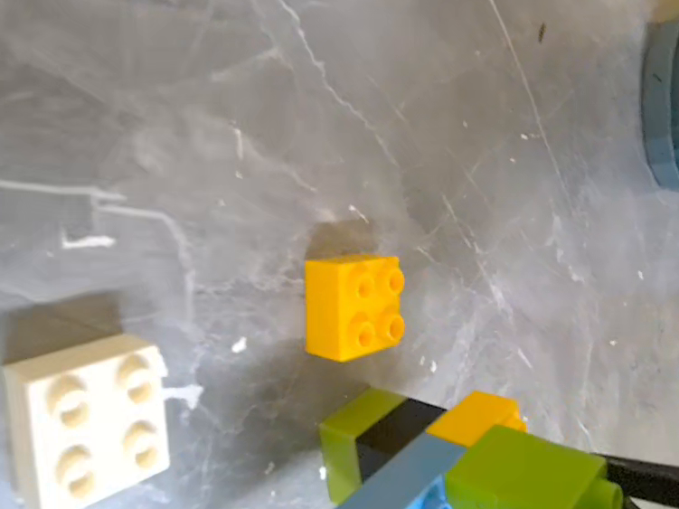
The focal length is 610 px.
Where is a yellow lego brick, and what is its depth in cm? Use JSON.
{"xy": [353, 289], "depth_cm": 20.5}
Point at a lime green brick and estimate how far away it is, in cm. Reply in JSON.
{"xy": [378, 402], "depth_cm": 23.7}
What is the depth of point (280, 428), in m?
0.21
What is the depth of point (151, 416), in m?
0.16
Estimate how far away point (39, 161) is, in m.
0.15
